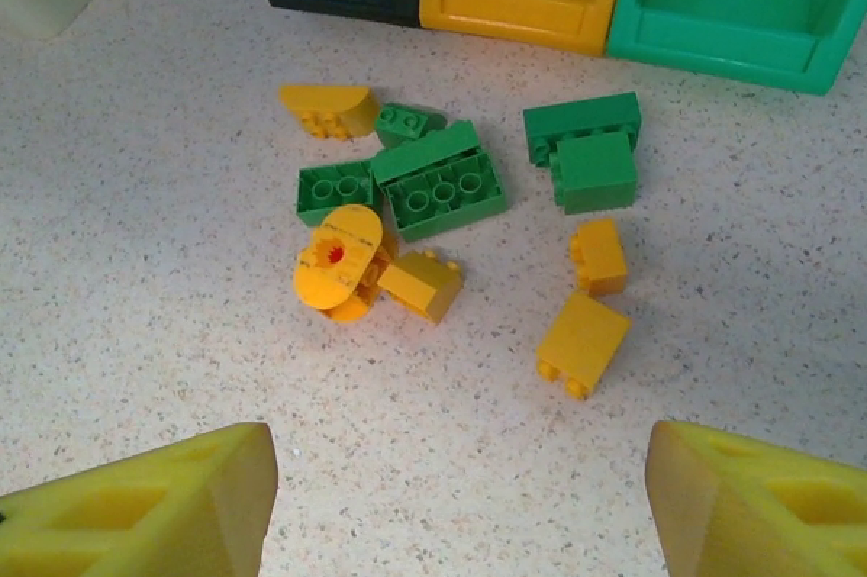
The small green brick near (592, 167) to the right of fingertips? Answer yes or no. Yes.
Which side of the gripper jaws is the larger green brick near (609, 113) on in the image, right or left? Right.
